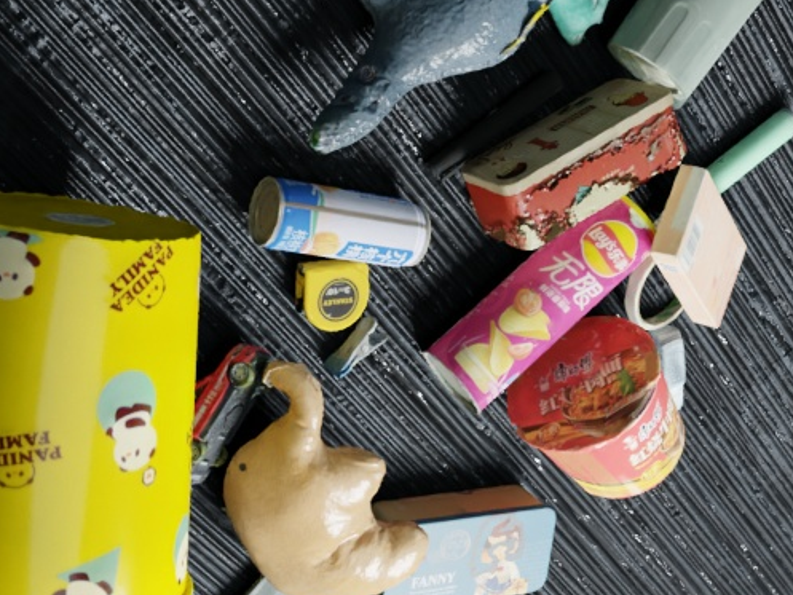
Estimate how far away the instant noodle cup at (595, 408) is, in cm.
126.4
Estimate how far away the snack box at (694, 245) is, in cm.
125.9
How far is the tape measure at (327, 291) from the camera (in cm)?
115.1
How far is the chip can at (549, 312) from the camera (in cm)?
122.2
